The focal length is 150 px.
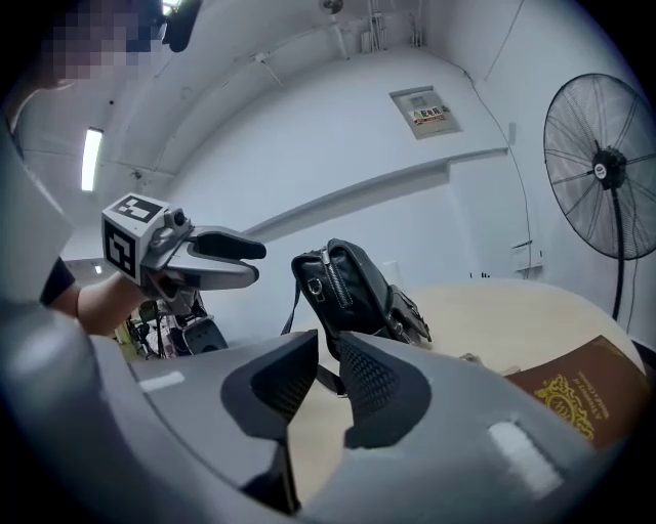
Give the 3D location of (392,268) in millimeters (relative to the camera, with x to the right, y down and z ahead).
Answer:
(267, 46, 626)

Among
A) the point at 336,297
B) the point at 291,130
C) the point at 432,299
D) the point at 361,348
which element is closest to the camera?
the point at 361,348

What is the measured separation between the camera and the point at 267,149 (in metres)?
1.197

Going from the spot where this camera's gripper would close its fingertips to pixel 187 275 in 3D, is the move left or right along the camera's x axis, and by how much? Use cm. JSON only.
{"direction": "left", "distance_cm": 15.3}

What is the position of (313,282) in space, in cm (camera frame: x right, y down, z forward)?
(-2.4, 3.9, 23.9)

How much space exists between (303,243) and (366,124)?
42.82 inches

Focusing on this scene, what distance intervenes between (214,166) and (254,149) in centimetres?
64.6

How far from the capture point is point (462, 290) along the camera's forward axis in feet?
1.607

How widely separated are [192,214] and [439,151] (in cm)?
269.4

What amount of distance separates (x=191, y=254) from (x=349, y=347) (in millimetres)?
190

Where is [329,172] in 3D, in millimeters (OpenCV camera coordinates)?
(6, -639, 1070)

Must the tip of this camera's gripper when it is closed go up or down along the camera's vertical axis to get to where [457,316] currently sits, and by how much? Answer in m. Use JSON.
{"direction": "down", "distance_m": 0.117}

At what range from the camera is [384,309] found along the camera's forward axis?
21.2 centimetres

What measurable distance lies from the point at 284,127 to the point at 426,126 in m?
1.185

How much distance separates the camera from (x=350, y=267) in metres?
0.228

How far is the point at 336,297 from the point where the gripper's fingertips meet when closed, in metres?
0.121

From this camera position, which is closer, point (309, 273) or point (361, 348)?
point (361, 348)

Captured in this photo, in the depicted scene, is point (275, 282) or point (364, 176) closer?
point (364, 176)

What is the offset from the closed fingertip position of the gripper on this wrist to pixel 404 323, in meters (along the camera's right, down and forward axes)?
(0.126, 0.052, 0.114)

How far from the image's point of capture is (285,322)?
1.483m

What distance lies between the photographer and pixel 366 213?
3.770 feet

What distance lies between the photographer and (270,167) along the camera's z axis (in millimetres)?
1204

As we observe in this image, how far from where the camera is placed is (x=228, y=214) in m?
1.400

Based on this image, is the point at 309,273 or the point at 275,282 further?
the point at 275,282

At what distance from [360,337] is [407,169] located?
1203 millimetres

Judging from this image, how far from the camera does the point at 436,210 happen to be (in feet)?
3.261

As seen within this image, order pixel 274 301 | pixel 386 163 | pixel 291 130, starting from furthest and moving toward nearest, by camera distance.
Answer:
pixel 274 301, pixel 291 130, pixel 386 163
